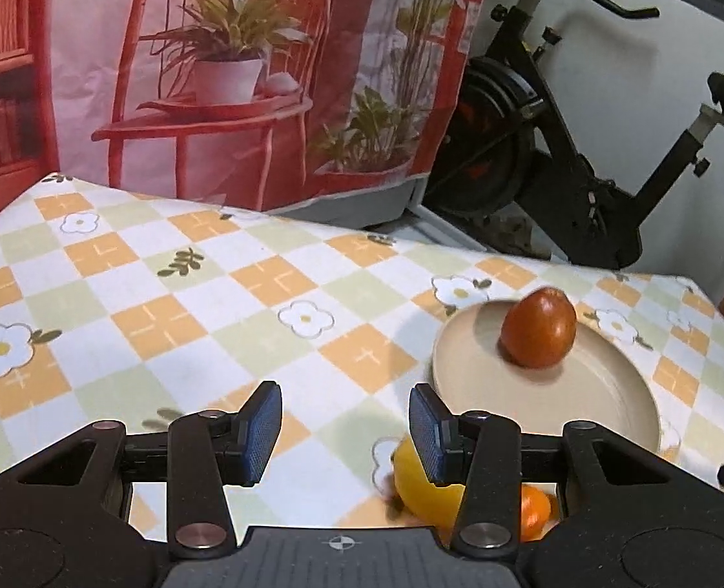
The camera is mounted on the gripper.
Tell me which of the spot at (23, 99) and the spot at (31, 190) is more distant from the lens. Answer in JSON.
=> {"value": "spot at (23, 99)"}
Say how much deeper the spot at (566, 50) sits than the spot at (498, 557). Answer in inches. Answer in JSON.
=> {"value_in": 49.5}
Which is more close to camera, the spot at (139, 420) or the spot at (454, 375)? Answer in JSON.
=> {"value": "spot at (139, 420)"}
Estimate the real-world distance between the spot at (608, 250) and the spot at (498, 557). Answer in inches. Answer in JSON.
=> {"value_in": 51.9}
Is the spot at (608, 250) at less than 20 inches from the camera? Answer in JSON.
=> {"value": false}
What distance separates the spot at (139, 420) from the spot at (31, 190) (inches)? Answer in JSON.
=> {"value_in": 13.5}
